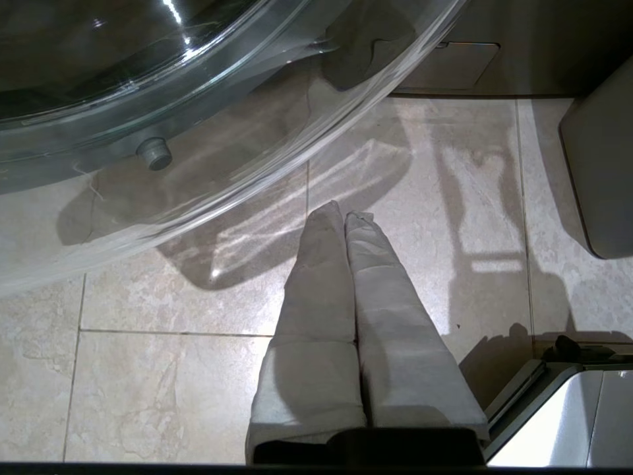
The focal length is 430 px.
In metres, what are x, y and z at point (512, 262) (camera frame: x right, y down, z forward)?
(0.291, 0.038, 0.650)

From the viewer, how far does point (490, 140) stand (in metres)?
0.690

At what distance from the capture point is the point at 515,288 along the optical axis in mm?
642

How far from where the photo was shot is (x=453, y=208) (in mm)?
666

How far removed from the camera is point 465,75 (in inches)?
24.74

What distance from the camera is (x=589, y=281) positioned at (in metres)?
0.647

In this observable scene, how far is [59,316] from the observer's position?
2.023 ft

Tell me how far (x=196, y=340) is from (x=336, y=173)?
327 mm

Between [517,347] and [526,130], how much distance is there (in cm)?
33.8

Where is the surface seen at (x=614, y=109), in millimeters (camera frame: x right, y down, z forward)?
(377, -162, 556)

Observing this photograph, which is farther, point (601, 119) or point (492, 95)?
point (492, 95)

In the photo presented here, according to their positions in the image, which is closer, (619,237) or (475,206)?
(619,237)

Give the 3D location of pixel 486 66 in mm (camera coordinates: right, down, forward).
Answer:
(235, -237, 606)

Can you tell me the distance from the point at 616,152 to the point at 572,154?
97mm

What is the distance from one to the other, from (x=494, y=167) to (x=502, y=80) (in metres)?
0.128

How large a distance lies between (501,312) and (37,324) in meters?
0.680

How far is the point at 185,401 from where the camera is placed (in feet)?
1.959

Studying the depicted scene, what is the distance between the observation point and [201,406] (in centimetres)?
59.6

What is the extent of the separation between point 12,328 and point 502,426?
2.149 feet

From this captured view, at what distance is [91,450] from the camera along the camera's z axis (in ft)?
1.899
